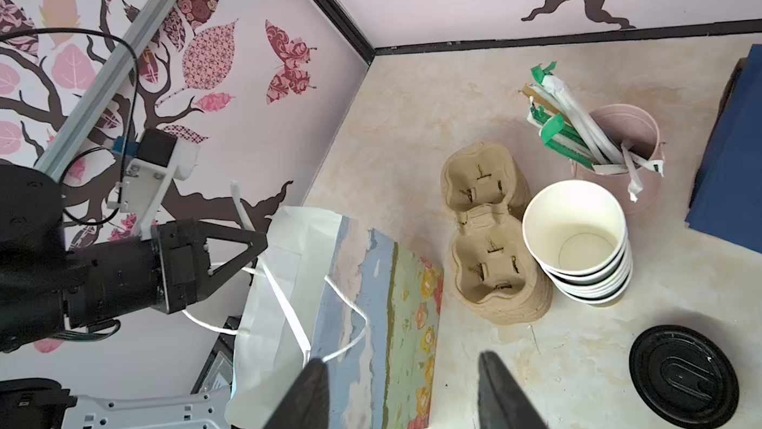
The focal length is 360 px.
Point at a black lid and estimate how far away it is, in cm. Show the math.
Pixel: (682, 374)
Edge pixels: (652, 409), (715, 346)
Apparent size = √((715 - 652)² + (409 - 346)²) = 89 px
True size ≈ 8.8 cm
Distance = focal length · true size / apparent size = 360 · 8.8 / 89 = 35.6 cm
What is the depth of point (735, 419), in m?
0.366
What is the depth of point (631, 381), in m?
0.397
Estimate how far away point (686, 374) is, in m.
0.384
